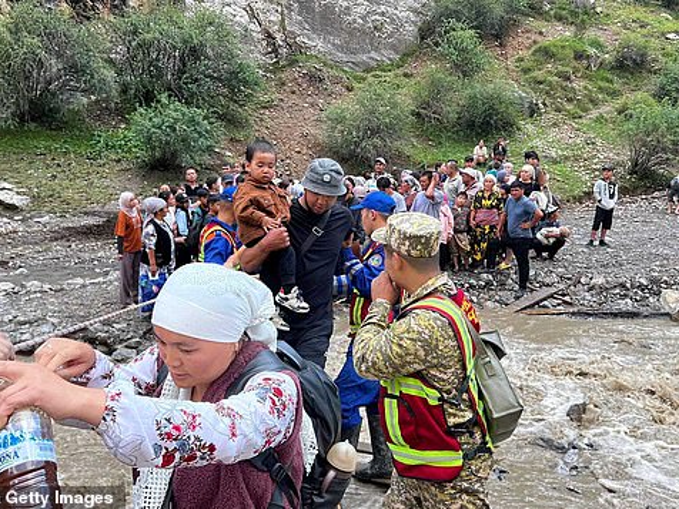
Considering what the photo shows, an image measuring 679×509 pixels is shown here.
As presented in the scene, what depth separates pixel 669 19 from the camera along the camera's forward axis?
33009 millimetres

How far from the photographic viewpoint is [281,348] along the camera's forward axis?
1965 millimetres

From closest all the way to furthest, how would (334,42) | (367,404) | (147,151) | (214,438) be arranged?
(214,438) → (367,404) → (147,151) → (334,42)

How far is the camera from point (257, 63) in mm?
22879

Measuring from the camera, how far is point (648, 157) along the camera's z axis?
19.9m

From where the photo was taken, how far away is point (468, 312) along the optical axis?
291cm

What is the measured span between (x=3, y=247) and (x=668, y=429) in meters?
11.8

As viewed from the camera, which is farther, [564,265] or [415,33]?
[415,33]

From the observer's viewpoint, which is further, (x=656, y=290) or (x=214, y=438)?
(x=656, y=290)

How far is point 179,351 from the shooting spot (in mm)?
1646

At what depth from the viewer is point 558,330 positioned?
847cm

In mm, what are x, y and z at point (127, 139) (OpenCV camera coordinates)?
(-5837, -3182, 16993)

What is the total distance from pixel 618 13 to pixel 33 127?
29.0 metres

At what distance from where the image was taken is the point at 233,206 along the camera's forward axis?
439cm

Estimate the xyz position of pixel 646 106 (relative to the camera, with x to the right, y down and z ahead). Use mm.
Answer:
(11202, -5408, 22668)

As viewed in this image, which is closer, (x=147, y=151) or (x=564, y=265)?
(x=564, y=265)

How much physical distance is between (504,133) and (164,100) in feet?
38.8

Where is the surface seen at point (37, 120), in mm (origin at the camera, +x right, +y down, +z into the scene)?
(-8266, -3673, 16876)

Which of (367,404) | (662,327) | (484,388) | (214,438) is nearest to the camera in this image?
(214,438)

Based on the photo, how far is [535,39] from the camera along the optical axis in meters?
29.0

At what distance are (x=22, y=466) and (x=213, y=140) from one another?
16.5 m

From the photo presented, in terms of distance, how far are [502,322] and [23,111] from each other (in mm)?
14035

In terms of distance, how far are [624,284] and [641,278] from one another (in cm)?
37
